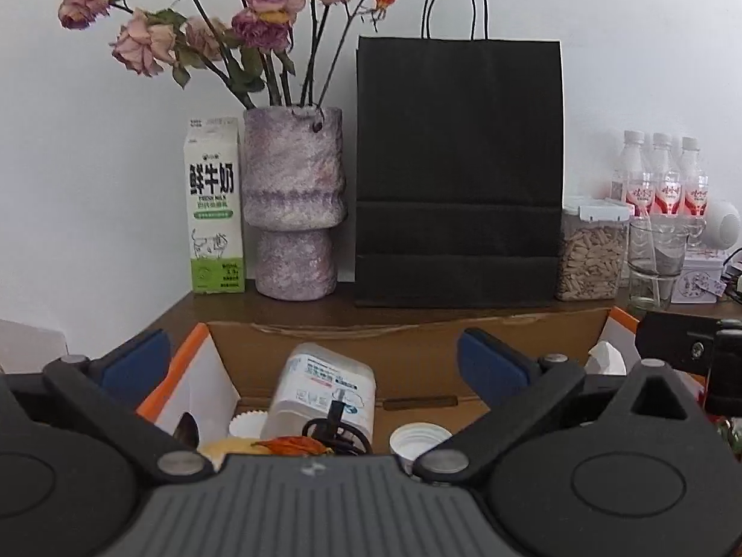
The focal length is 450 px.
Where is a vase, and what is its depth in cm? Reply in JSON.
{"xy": [293, 203], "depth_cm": 54.0}
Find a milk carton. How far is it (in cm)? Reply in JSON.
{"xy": [215, 209], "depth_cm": 58.6}
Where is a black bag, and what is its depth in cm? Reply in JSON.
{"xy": [459, 173], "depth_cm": 51.6}
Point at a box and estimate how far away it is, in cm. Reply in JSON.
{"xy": [402, 330], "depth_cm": 31.9}
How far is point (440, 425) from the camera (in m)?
0.30
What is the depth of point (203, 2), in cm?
63.0
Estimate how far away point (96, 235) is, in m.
0.74
